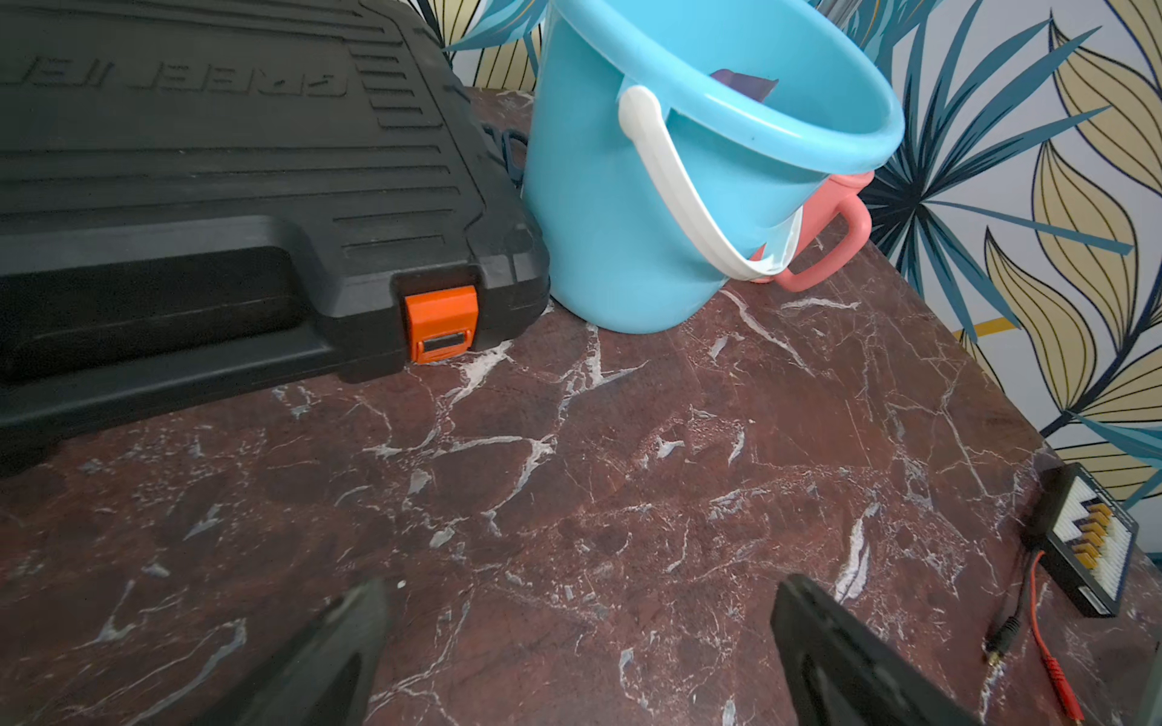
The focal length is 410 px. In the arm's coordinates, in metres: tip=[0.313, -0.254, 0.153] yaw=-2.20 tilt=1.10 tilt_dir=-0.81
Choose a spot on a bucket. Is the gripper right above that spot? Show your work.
Bucket: at (675, 172)
Spot straight below the gripper: (485, 627)
Error right in the picture: about 0.035 m
Error up in the picture: about 0.143 m
Picture right, in the arm's axes = (cos(yaw), sin(yaw)) = (cos(-2.20), sin(-2.20)) = (-0.589, -0.808)
Picture up, in the arm's axes = (-sin(yaw), cos(yaw)) = (0.808, -0.589)
Move = error right * picture right + error up * picture up = 0.035 * (-0.589, -0.808) + 0.143 * (0.808, -0.589) = (0.095, -0.113) m
Goal = tip + move = (0.313, -0.254) + (0.095, -0.113) = (0.408, -0.367) m
Distance to move = sqrt(0.095^2 + (-0.113)^2) = 0.148 m
Lined up (within 0.02 m)? 0.148 >= 0.02, so no
